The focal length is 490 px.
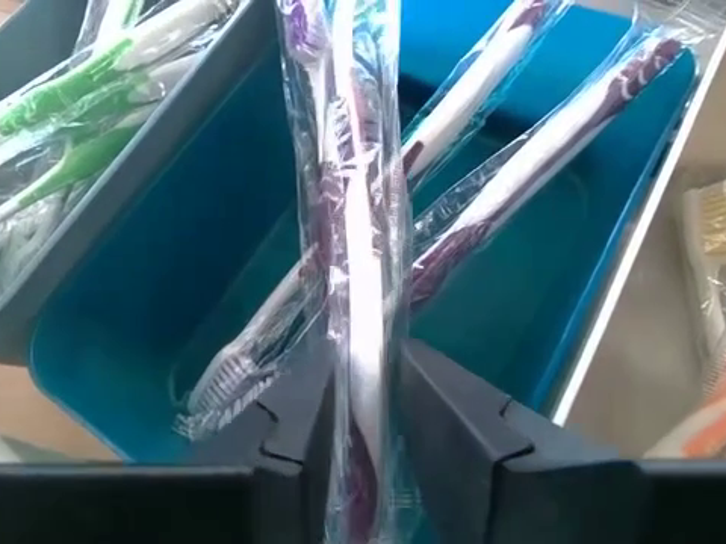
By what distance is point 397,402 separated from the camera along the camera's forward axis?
4.06 inches

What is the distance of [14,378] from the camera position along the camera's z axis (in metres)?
0.197

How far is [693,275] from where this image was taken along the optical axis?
0.584 ft

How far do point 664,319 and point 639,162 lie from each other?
55 millimetres

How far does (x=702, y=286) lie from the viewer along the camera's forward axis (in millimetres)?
176

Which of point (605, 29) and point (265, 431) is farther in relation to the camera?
point (605, 29)

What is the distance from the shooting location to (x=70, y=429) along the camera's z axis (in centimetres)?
18.6

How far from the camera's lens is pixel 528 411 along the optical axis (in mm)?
70

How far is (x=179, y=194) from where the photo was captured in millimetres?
157

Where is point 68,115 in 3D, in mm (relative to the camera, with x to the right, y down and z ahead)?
(-115, -61, 181)

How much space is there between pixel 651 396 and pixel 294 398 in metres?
0.143

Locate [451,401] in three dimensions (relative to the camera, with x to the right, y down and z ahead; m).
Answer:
(0.013, 0.019, 0.074)

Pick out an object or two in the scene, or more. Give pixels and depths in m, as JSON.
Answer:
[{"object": "wrapped toothbrush", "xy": [353, 227], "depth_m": 0.117}]

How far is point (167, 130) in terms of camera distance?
145 millimetres

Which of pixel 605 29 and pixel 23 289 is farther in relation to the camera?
pixel 605 29

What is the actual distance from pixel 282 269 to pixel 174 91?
8.3cm

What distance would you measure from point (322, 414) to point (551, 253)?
0.471ft

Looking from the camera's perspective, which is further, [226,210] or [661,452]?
[226,210]
